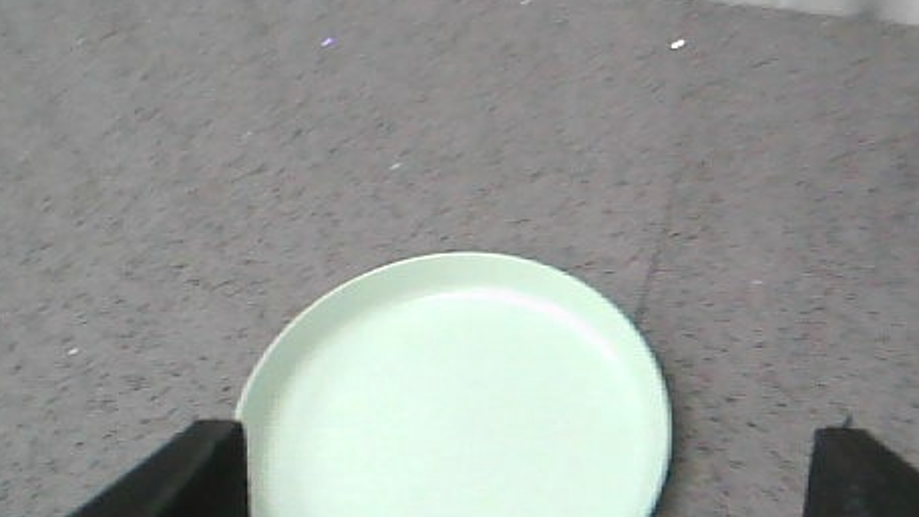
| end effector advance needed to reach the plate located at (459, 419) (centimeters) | 28.3 |
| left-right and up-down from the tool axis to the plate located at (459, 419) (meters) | left by 0.030 and down by 0.160 |
